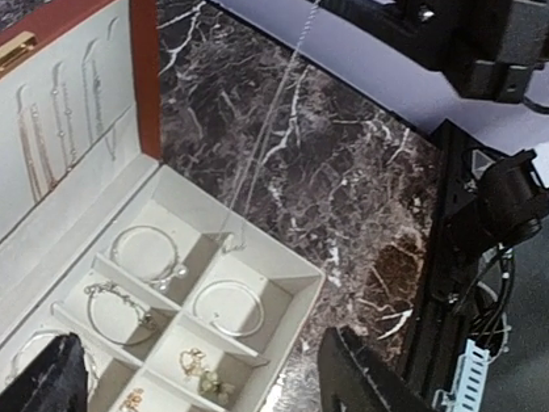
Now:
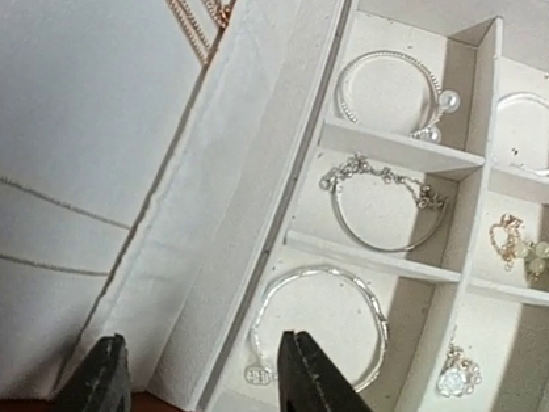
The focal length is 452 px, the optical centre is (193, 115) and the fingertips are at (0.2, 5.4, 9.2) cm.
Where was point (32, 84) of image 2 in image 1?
out of view
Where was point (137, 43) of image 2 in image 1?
[9, 187]
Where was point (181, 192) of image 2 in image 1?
[4, 256]
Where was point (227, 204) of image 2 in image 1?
[26, 274]
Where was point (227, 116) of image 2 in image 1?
[39, 231]
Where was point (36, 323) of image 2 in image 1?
out of view
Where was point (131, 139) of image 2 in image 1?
out of view
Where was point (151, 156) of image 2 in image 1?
out of view
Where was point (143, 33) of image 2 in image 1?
[13, 183]
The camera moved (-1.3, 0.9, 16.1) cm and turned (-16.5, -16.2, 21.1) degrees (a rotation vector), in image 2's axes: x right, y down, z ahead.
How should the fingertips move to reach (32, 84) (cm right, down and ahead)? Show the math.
Match in image 1: out of view, so can't triangulate
Estimated depth ~ 8.8 cm
Right of the camera ~ -3.3 cm
Down from the camera ~ -0.6 cm
Offset = (right, down, depth) - fingertips = (-3.3, -0.6, 8.8) - (0.2, 5.4, 9.2) = (-3.5, -6.0, -0.4) cm
Would the fingertips close on that exact spot? no
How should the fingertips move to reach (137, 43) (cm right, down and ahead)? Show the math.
Match in image 1: (9, 187)
Lens distortion: too large to triangulate
Estimated depth ~ 11.4 cm
Right of the camera = (x - centre x) * depth / focal length = (137 - 193) * 11.4 / 452 = -1.4 cm
Down from the camera = (y - centre y) * depth / focal length = (43 - 115) * 11.4 / 452 = -1.8 cm
Offset = (right, down, depth) - fingertips = (-1.4, -1.8, 11.4) - (0.2, 5.4, 9.2) = (-1.6, -7.2, 2.2) cm
Would the fingertips close on that exact spot? no
